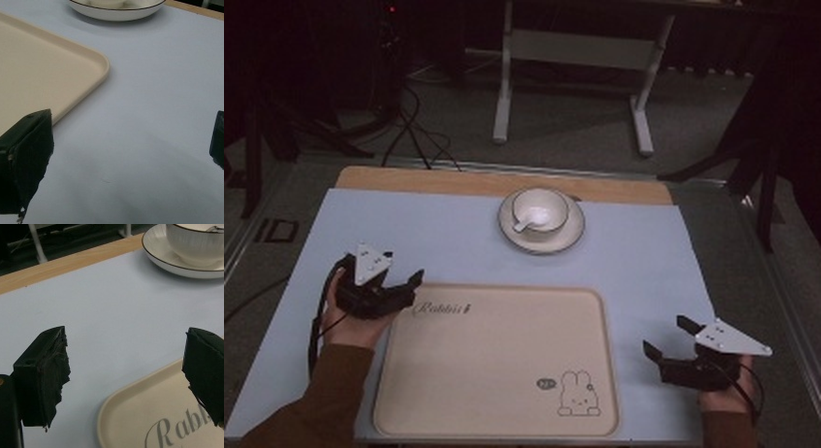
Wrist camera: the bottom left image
Comparing point (144, 404) and the cup near (207, 241), the more distant object is the cup near (207, 241).
Point (108, 385) sits 20.8 centimeters from the camera.
Of point (115, 343) and point (181, 396), the camera is farther from point (115, 343).
The distance separating the cup near (207, 241) and point (171, 373) is roughly 17.6 centimeters.
Relative to the camera, point (137, 317) is deeper than point (171, 373) by 6.5 centimeters.
